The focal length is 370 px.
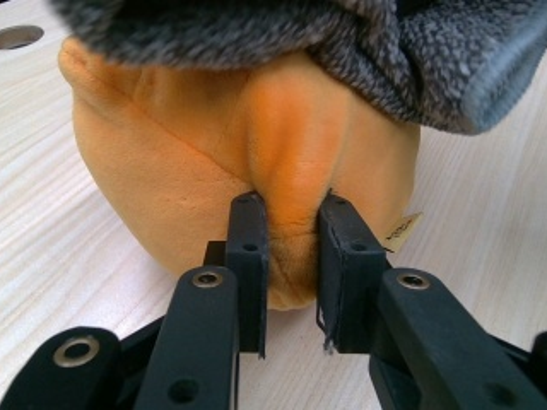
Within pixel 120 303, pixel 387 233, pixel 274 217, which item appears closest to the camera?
pixel 274 217

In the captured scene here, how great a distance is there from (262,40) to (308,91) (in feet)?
0.055

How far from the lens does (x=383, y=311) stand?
2.75 inches

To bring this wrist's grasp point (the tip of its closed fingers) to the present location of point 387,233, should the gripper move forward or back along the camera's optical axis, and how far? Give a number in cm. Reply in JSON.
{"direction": "forward", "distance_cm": 2.0}

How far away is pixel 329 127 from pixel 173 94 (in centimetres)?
3.9

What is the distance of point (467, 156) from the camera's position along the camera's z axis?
235mm

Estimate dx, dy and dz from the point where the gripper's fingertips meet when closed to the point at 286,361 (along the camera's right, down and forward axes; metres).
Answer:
(0.001, 0.055, 0.035)

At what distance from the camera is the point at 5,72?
28.4cm

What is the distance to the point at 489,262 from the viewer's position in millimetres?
184

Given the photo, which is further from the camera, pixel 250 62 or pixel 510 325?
pixel 510 325

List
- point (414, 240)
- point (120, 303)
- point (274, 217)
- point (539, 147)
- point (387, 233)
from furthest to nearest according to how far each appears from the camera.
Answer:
1. point (539, 147)
2. point (414, 240)
3. point (120, 303)
4. point (387, 233)
5. point (274, 217)

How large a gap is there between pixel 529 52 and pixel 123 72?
4.15 inches

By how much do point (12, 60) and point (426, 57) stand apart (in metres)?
0.336

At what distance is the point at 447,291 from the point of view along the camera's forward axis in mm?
68

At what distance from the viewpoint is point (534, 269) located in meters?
0.182

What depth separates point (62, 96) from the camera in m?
0.265

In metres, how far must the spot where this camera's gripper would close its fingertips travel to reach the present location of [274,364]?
0.066

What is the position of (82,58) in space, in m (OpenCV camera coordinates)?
(-0.047, -0.036, 0.089)

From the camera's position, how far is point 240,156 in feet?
0.305

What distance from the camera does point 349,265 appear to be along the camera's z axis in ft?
0.246

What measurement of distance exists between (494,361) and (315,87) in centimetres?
6.5

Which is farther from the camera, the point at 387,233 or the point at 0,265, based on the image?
the point at 0,265

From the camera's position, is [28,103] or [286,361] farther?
[28,103]

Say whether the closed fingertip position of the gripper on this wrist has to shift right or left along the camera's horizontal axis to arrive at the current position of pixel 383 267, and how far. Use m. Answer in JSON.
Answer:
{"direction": "right", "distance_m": 0.018}

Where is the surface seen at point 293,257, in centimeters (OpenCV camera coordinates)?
(0.5, 1.3, 9.3)

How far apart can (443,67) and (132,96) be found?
81 millimetres

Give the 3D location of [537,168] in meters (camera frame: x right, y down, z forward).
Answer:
(0.159, -0.022, 0.230)
